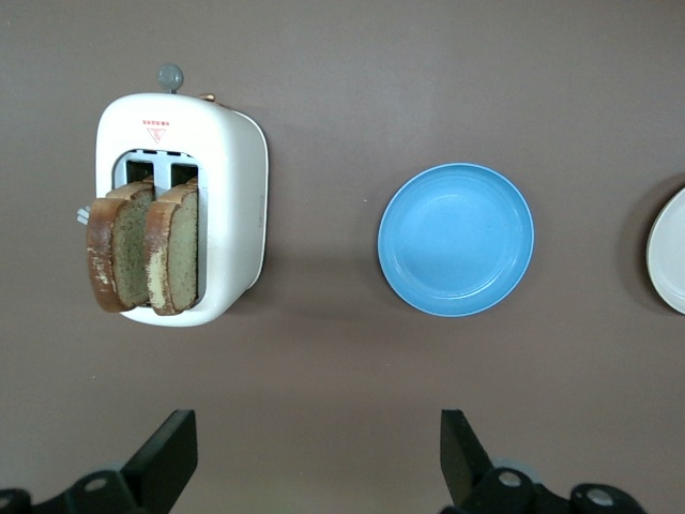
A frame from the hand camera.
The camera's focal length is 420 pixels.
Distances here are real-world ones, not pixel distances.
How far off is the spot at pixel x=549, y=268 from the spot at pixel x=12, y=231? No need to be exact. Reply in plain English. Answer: Just about 29 inches.
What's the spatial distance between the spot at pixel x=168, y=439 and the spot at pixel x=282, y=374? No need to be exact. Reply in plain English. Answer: Straight line: 19 inches.
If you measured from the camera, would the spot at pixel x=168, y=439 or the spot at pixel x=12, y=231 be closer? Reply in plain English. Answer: The spot at pixel x=168, y=439 is nearer the lens.
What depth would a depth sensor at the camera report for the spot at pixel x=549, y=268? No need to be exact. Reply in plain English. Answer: 22 inches.
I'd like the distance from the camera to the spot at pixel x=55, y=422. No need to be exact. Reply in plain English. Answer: That's 24 inches.
